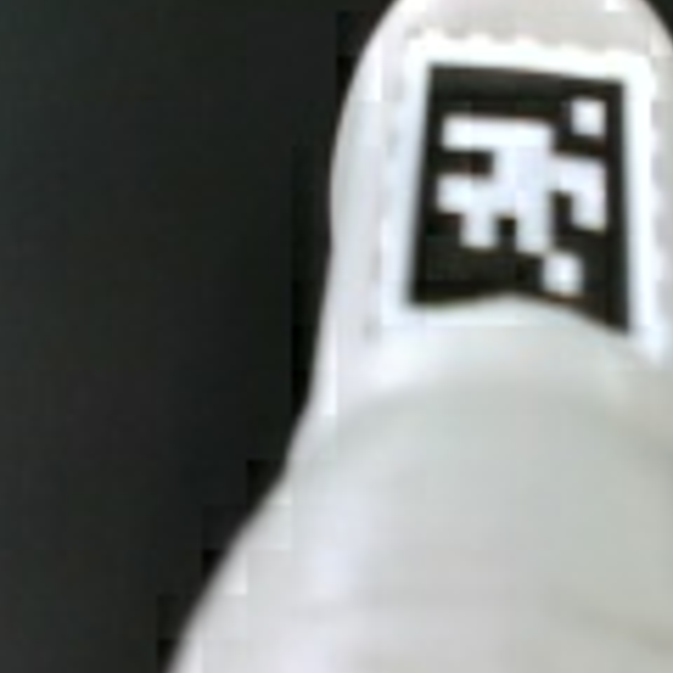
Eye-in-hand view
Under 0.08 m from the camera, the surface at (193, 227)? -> no
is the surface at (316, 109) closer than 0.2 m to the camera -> yes
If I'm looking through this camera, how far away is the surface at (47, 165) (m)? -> 0.134
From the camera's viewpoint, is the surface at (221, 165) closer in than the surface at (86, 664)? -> no
